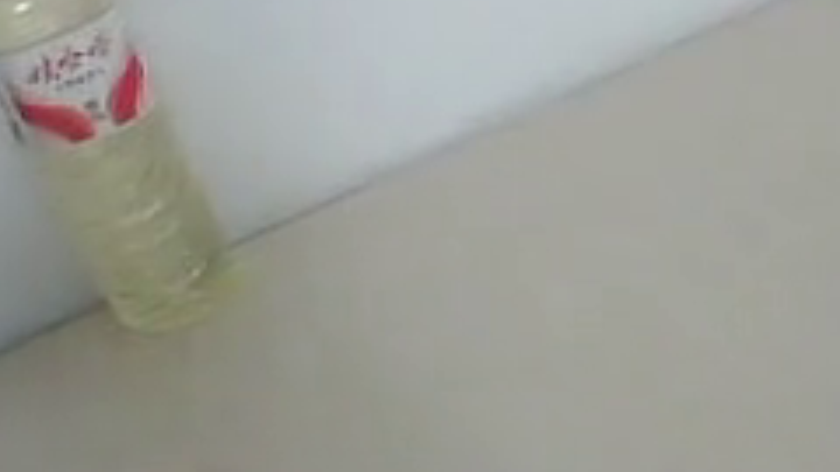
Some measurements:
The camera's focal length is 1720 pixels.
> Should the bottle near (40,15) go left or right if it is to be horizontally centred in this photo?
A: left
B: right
B
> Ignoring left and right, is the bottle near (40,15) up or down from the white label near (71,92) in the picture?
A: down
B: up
B
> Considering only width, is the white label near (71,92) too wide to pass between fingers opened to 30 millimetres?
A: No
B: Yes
B
